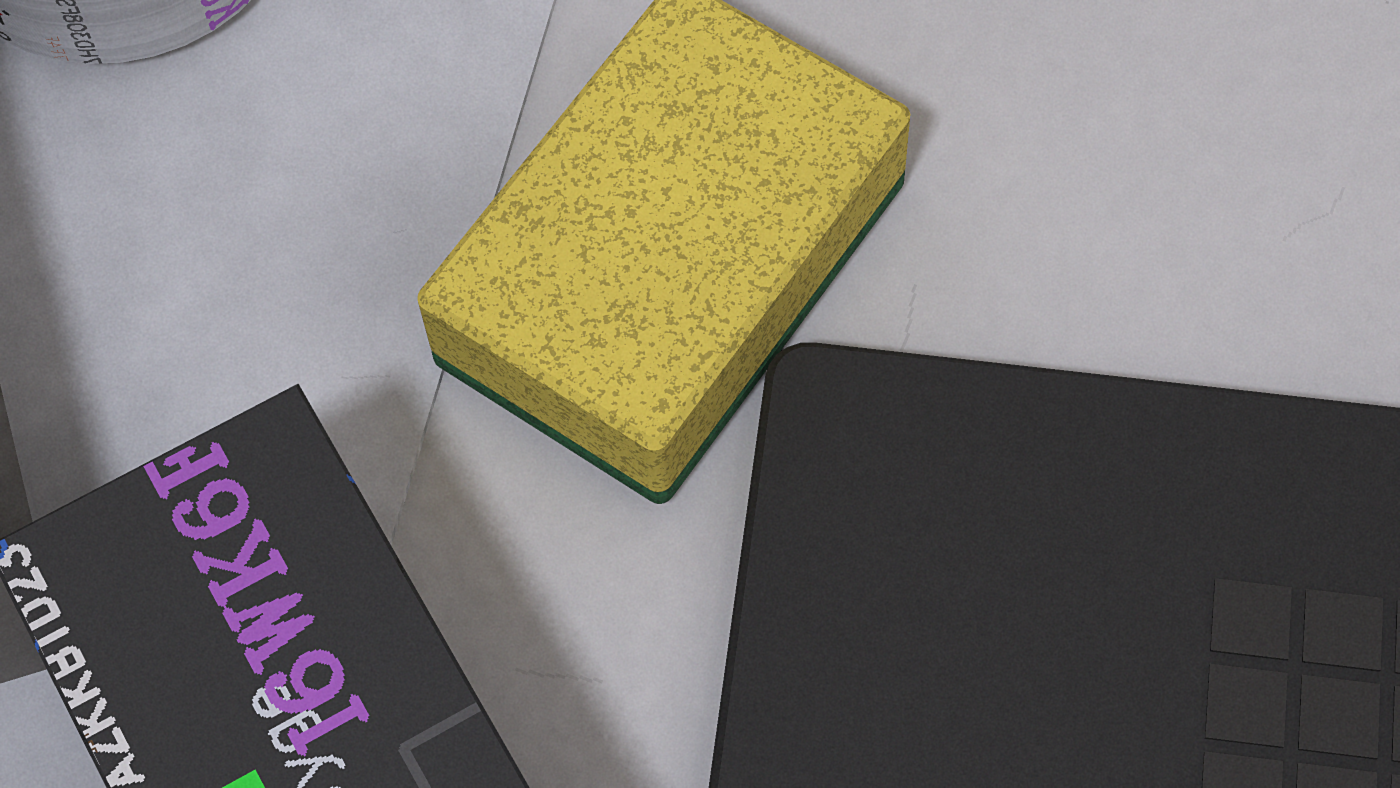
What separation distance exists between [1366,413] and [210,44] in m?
0.28

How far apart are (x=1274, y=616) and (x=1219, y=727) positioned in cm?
2.7

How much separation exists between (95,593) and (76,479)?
0.09 meters

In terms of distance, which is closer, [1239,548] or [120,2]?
[1239,548]

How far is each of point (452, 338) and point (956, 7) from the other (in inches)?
6.01

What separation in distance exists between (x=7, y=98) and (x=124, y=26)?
0.04m

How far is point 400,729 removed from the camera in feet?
1.64

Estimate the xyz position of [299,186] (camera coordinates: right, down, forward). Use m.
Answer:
(-0.092, -0.048, 0.626)

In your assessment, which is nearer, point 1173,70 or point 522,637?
point 522,637

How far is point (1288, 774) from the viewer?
0.55 metres

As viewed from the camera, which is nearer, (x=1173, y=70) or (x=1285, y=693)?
(x=1285, y=693)

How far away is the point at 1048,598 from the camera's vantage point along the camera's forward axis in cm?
57.1

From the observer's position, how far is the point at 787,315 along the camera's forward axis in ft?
1.95

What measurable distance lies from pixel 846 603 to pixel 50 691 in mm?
170

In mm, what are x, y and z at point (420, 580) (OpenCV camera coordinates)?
(-61, 40, 589)

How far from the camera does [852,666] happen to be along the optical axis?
0.57 m

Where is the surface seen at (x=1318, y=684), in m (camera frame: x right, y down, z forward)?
(0.128, 0.060, 0.561)

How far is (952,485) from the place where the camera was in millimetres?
582

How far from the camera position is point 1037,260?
0.62m

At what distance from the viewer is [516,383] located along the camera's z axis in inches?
22.88

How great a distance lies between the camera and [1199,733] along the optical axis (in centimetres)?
55.8
